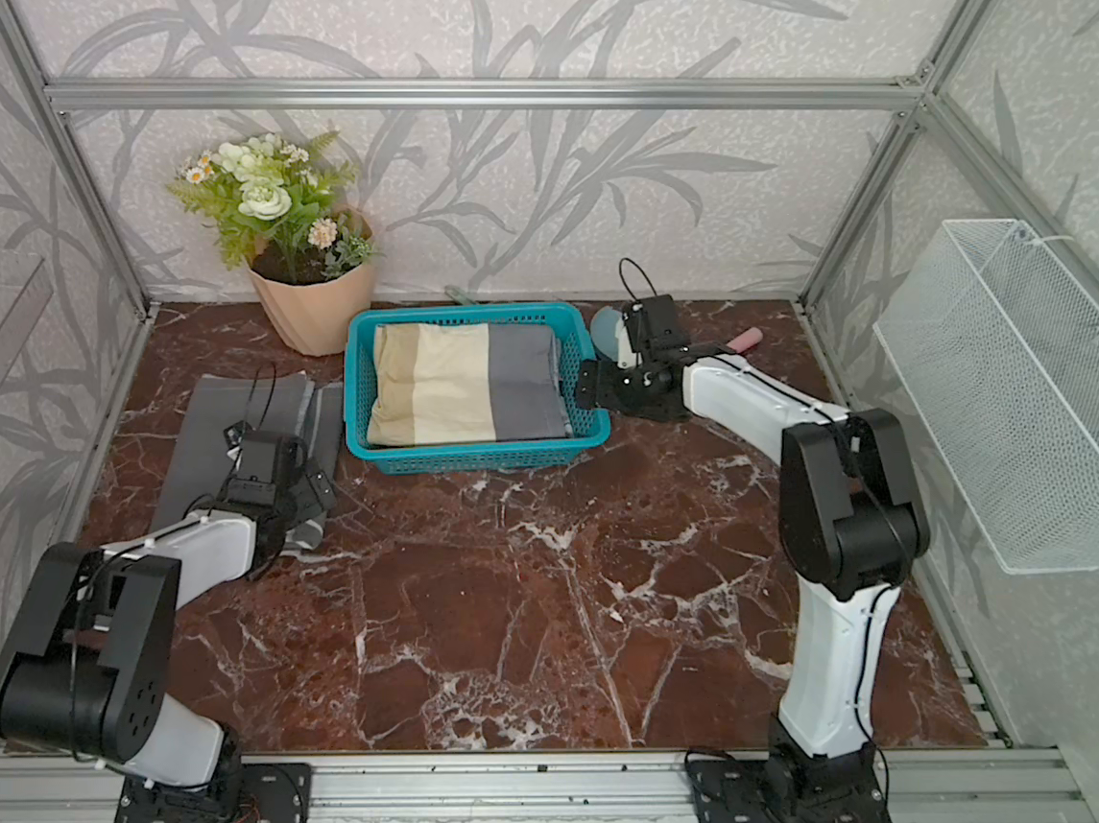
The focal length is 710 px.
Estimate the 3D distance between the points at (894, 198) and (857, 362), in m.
0.266
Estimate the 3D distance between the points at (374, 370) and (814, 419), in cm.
59.4
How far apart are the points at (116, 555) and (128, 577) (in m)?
0.024
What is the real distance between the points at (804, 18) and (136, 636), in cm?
101.5
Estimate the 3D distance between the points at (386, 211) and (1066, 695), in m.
1.055
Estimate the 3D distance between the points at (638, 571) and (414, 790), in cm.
37.8
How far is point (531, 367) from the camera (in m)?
1.047
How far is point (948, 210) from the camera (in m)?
0.957
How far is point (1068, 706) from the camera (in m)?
0.769
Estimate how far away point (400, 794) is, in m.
0.764
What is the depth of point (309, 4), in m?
0.896
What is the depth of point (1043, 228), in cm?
77.4
